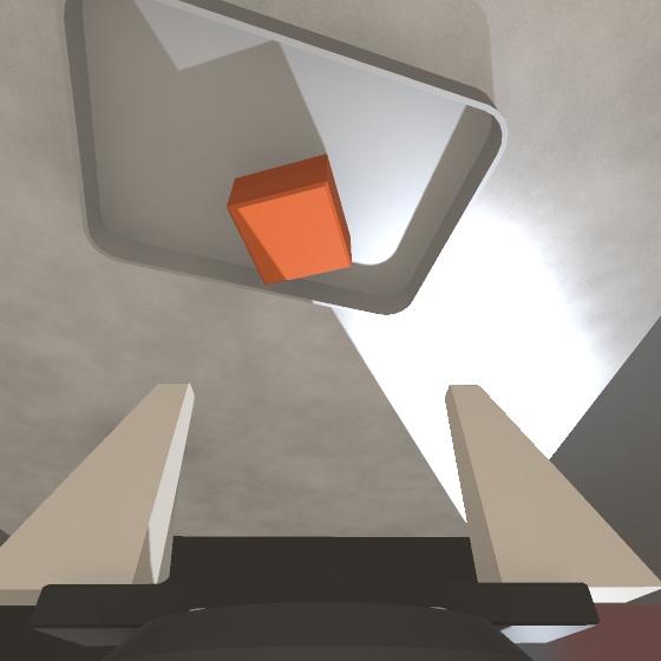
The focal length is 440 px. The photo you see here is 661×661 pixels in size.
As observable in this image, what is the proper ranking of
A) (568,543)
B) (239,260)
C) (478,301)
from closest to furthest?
1. (568,543)
2. (239,260)
3. (478,301)

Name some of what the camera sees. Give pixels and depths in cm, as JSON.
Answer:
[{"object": "block", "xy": [292, 220], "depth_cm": 18.2}, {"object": "tray", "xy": [256, 112], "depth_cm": 17.7}]

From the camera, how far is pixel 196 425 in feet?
1.15

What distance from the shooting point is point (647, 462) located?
2.07 meters

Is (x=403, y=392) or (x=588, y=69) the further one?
(x=403, y=392)

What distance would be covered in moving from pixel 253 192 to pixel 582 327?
21.4 cm

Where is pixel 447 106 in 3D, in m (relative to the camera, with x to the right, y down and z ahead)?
(0.047, -0.089, 0.176)

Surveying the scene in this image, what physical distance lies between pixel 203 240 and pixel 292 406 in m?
0.15

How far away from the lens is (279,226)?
0.18 m

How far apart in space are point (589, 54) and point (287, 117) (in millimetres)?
117

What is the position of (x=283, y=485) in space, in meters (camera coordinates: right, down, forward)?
(-0.045, 0.150, 0.427)

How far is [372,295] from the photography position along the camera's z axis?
0.25 metres

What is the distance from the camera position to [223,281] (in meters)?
0.22

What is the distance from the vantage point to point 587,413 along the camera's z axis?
177.8 cm

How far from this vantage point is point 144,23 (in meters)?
0.15

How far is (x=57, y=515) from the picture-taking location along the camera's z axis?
3.26 inches

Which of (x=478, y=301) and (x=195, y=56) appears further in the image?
(x=478, y=301)

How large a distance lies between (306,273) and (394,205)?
0.173 feet
